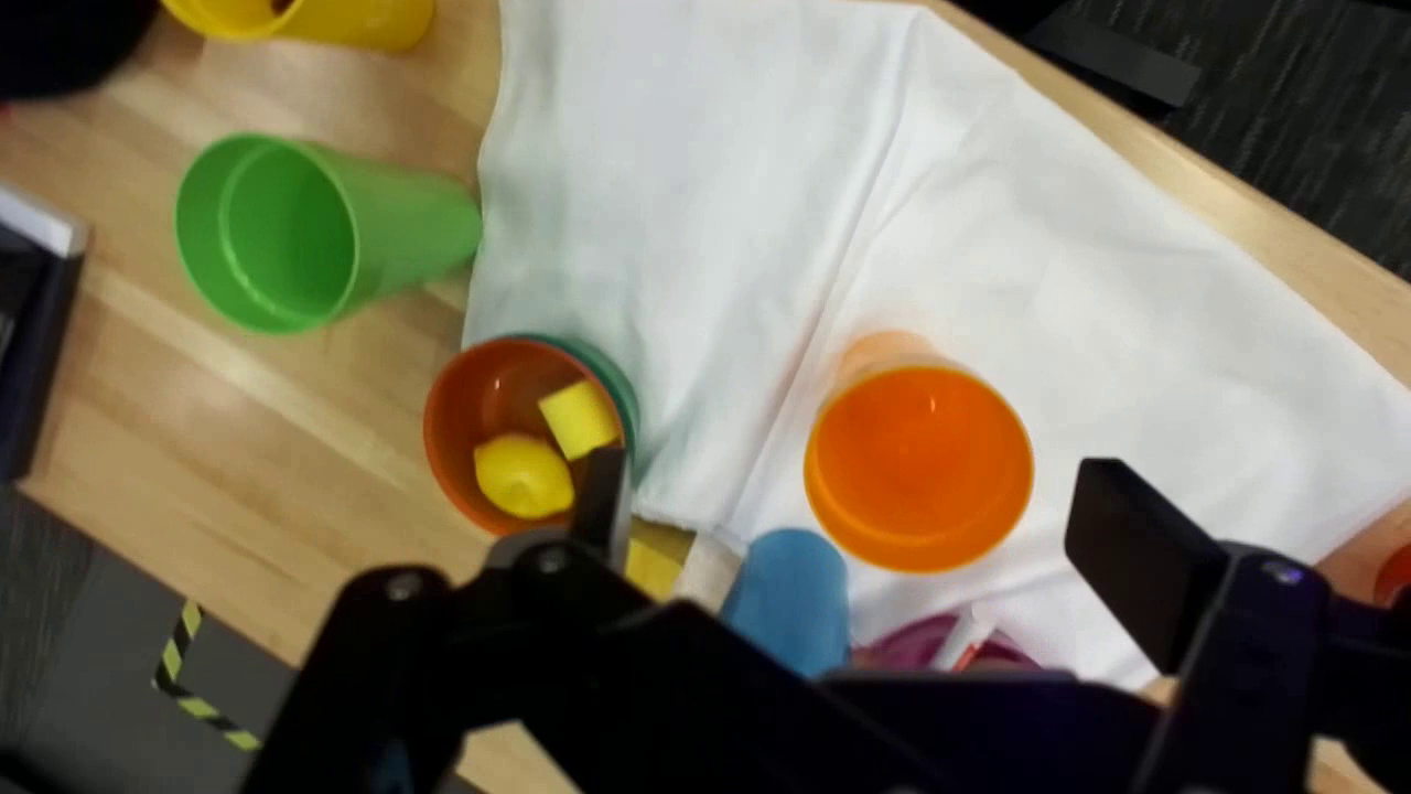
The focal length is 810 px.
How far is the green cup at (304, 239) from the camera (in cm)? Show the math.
True size ≈ 14.4 cm
Edges: (173, 218), (464, 266)
Size in pixels = √((464 - 173)² + (266 - 218)²) = 295 px
Distance from the camera = focal length · true size / size in pixels = 810 · 14.4 / 295 = 39.5 cm
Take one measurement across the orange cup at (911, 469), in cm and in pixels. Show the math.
True size ≈ 8.8 cm
Edges: (805, 469), (1032, 469)
Size in pixels = 1032 - 805 = 227 px
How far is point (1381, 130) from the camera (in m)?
1.277
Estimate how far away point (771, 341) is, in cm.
45.4
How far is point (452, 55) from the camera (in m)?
0.467
